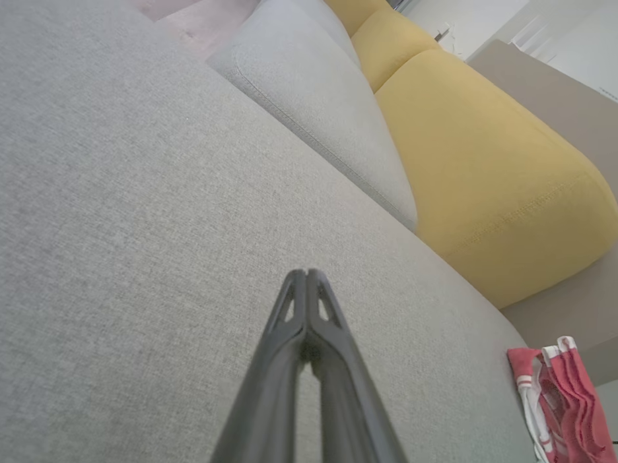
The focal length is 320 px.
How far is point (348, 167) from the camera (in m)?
0.64
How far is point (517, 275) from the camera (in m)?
0.75
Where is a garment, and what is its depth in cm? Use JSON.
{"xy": [562, 409], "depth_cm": 38.8}
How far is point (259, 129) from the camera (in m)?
0.35
